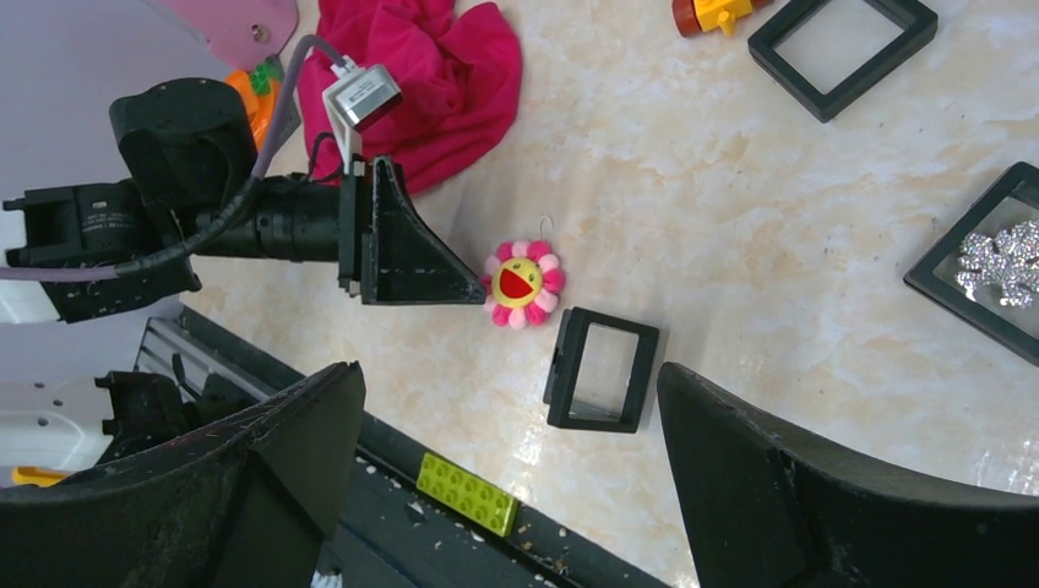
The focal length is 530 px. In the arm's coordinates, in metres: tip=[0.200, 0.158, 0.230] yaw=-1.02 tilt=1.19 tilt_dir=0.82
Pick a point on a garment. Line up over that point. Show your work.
Garment: pixel (452, 58)
Going straight down, the gripper lands at: (705, 401)
Error right in the image ~ -0.179 m
Error up in the image ~ 0.293 m
Image right, in the arm's axes = (cos(yaw), sin(yaw)) = (cos(-1.02), sin(-1.02)) = (0.523, -0.852)
Image up, in the arm's axes = (-sin(yaw), cos(yaw)) = (0.852, 0.523)
Move = error right * image right + error up * image up = -0.179 * (0.523, -0.852) + 0.293 * (0.852, 0.523) = (0.156, 0.306) m
Target = tip + move = (0.200, 0.158) + (0.156, 0.306) = (0.356, 0.464) m
Length of the move = sqrt(0.156**2 + 0.306**2) = 0.343 m
Lined up to begin with (within 0.02 m)? 0.343 >= 0.02, so no
